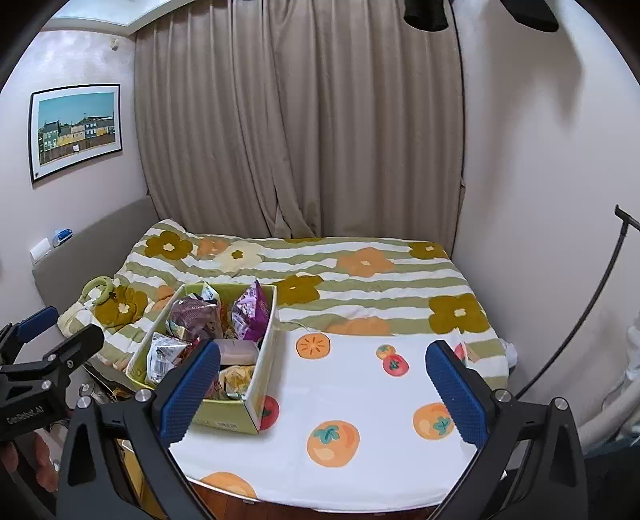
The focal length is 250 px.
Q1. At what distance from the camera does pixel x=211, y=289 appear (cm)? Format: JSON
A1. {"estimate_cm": 49.3}

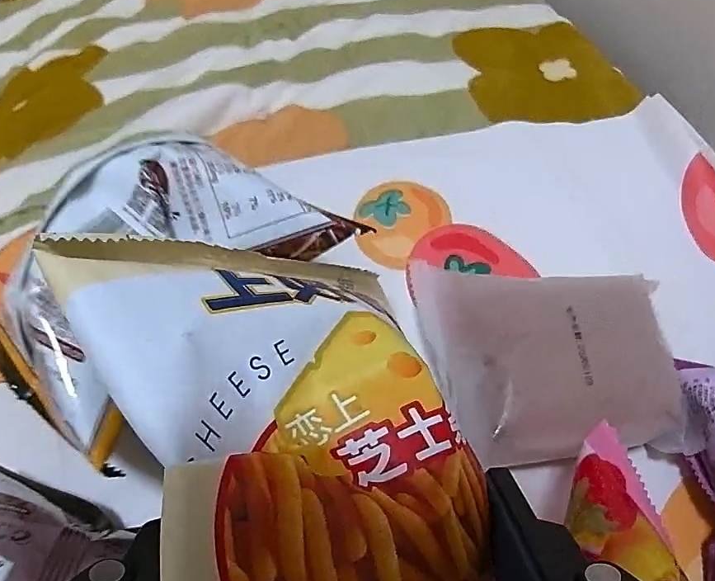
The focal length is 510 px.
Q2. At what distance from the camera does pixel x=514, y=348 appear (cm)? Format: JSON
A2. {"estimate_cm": 16.2}

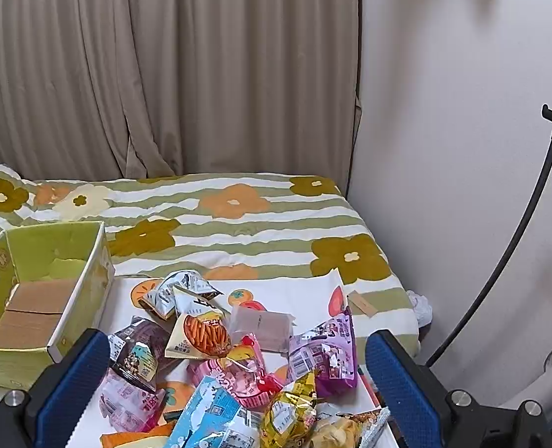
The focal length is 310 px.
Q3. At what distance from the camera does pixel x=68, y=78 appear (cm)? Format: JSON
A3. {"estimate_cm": 109.5}

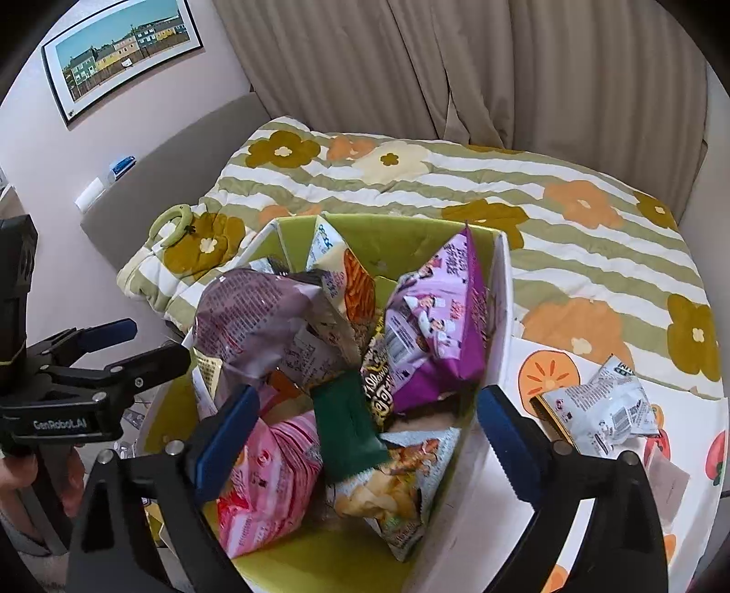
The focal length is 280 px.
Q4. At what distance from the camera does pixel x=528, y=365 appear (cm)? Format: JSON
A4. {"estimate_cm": 25.9}

